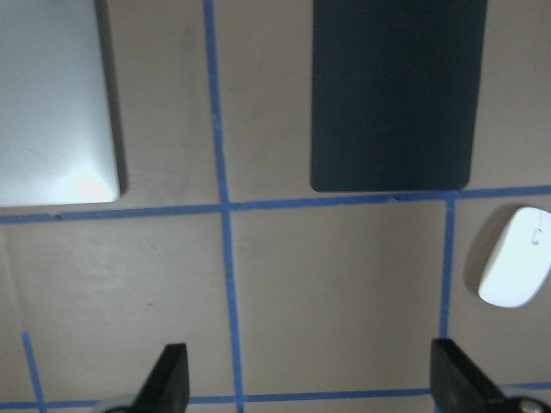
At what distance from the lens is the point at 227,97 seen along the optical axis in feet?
1.308

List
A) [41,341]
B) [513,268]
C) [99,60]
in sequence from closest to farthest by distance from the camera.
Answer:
[99,60], [513,268], [41,341]

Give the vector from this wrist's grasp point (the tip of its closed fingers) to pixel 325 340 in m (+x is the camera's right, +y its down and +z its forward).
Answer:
(0.041, 0.098, 0.301)

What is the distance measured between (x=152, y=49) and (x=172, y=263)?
0.735 feet

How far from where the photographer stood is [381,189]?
417 mm

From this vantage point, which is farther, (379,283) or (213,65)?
(379,283)

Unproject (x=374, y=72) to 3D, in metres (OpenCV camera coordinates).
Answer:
(0.092, -0.128, 0.389)

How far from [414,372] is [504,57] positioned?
1.174 ft

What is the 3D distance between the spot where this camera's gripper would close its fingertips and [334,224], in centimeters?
27.5

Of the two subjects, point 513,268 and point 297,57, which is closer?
point 297,57

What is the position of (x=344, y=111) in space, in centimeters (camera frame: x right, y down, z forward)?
(6.4, -9.3, 39.9)

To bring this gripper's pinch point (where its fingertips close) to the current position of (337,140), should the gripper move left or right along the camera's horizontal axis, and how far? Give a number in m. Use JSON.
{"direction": "right", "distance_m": 0.047}

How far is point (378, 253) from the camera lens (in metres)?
0.435

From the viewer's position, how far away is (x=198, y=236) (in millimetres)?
433

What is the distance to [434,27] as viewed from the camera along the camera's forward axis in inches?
14.93

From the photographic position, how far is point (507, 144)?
1.327ft

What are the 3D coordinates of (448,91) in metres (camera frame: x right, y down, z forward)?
(0.166, -0.111, 0.393)

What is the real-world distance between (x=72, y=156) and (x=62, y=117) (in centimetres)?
3.9

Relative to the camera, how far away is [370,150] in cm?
40.7

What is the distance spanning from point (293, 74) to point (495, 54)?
0.197m

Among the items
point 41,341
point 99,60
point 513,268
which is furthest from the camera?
point 41,341

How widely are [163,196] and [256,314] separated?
168mm

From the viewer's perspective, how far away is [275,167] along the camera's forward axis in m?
0.414

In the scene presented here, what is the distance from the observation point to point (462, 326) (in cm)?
45.4

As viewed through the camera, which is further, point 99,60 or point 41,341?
point 41,341

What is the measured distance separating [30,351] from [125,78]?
13.41 inches

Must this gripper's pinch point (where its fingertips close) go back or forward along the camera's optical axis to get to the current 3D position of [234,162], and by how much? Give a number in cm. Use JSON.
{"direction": "forward", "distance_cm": 25.4}
